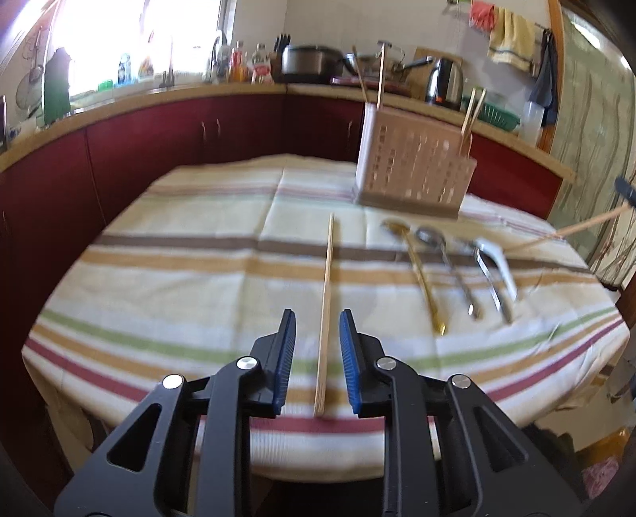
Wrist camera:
* **Distance (the metal spoon at pixel (453, 270), the striped tablecloth at pixel (167, 286)) (centimetres):** 29
* **the spot at pixel (470, 141)/the gold spoon at pixel (421, 274) farther from lens:** spot at pixel (470, 141)
* **the striped tablecloth at pixel (167, 286) vs the metal spoon at pixel (453, 270) farther:** metal spoon
* **deeper object, the spot at pixel (326, 53) vs the spot at pixel (392, 389):** spot at pixel (326, 53)
* **depth of the spot at pixel (221, 390) (centimetres):** 6
* **the spot at pixel (381, 364)-the spot at pixel (202, 297) closer to camera:** spot at pixel (381, 364)
